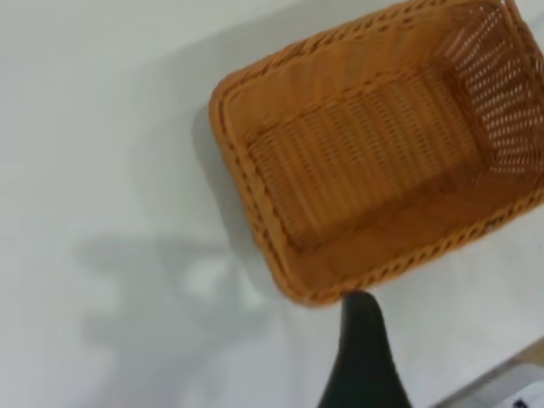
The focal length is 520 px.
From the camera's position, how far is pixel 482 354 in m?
0.528

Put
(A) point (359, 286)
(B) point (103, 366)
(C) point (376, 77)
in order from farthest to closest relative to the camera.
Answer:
(C) point (376, 77) → (B) point (103, 366) → (A) point (359, 286)

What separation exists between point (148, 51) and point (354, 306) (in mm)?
434

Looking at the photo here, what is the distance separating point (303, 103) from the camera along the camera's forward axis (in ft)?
1.614

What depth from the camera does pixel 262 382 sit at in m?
0.485

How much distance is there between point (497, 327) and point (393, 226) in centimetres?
16.3

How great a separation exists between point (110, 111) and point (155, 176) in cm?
7.1

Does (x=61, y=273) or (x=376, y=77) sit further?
(x=376, y=77)

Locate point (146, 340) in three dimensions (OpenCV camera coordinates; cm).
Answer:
(-11.7, 11.6, 46.7)

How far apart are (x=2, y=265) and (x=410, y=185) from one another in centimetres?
37.8

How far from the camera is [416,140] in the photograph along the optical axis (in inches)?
20.63

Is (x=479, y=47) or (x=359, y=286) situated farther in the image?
(x=479, y=47)

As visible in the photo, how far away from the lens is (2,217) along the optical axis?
0.451m

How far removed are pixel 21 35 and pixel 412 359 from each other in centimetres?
47.3

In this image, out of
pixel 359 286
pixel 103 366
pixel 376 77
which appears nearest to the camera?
pixel 359 286

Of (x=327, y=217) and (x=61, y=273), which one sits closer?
(x=61, y=273)

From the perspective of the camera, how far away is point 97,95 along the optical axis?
1.564 ft

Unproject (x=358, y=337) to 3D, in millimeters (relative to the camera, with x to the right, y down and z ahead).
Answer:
(16, 25, 103)

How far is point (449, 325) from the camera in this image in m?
0.524

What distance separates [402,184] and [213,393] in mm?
267

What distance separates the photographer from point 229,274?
0.487m

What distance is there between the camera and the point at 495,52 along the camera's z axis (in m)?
0.479

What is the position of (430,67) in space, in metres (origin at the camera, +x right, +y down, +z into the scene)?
(0.155, -0.146, 0.534)
